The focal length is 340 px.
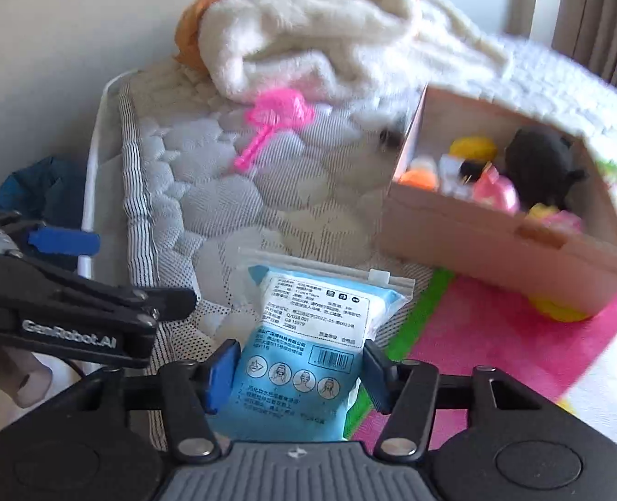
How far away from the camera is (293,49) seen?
0.41m

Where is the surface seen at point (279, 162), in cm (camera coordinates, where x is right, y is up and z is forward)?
(-2.9, 8.8, 33.9)

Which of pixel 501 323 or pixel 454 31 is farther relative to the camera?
pixel 454 31

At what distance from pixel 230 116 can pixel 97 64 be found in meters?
0.56

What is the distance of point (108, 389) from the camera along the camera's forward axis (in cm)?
6.8

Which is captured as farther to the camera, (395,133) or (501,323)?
(395,133)

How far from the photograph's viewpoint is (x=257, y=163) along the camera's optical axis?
33.7cm

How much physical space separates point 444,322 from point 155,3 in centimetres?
87.0

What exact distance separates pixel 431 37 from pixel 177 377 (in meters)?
0.65

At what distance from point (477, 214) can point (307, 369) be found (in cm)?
15.4

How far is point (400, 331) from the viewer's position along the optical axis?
0.702 feet

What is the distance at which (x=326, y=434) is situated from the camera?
0.10 metres

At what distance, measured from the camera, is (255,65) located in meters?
0.40

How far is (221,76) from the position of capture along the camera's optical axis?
0.38 m

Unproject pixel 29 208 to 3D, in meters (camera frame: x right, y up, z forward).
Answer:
(-0.724, 0.119, 0.673)

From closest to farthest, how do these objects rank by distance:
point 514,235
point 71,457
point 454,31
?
1. point 71,457
2. point 514,235
3. point 454,31

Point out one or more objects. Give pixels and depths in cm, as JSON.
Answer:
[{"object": "blue face-mask packet", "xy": [316, 318], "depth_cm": 12.7}, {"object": "colourful play mat", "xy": [500, 337], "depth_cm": 20.5}, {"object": "black plush toy", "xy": [542, 157], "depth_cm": 25.7}, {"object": "pink cardboard box", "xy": [500, 249], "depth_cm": 21.0}]

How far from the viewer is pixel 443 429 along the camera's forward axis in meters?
0.17
